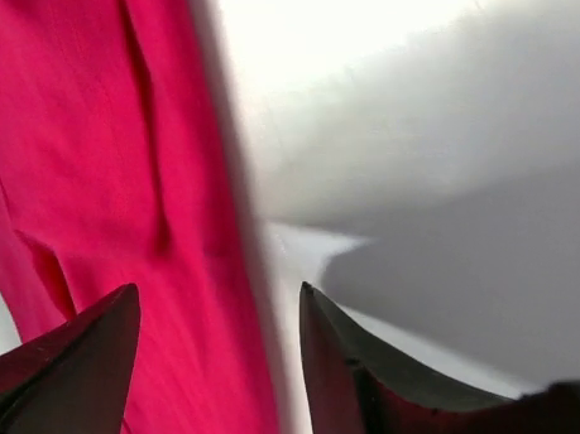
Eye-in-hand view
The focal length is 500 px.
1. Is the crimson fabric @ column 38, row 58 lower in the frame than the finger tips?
no
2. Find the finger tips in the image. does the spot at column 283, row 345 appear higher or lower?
lower
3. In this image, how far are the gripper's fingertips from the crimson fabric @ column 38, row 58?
0.106 m
